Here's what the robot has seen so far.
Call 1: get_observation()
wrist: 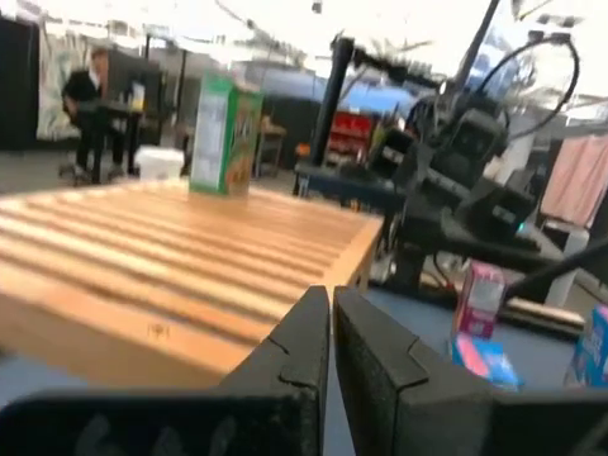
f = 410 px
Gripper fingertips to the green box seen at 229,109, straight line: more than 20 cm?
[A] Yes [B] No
[A]

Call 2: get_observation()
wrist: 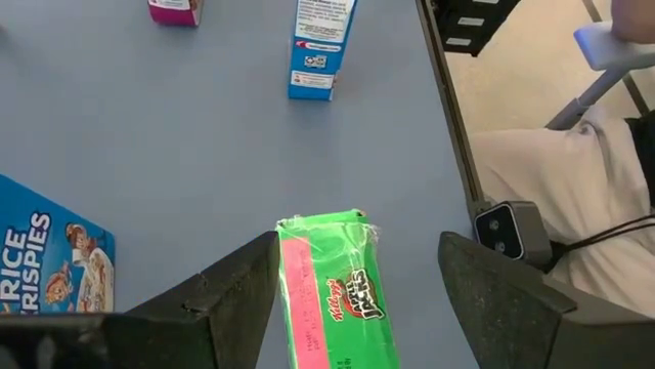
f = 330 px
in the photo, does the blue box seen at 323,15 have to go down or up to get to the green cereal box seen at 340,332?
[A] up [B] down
[B]

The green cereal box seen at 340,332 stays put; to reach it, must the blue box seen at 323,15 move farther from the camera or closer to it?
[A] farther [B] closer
[B]

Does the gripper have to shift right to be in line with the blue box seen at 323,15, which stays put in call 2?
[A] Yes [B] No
[B]

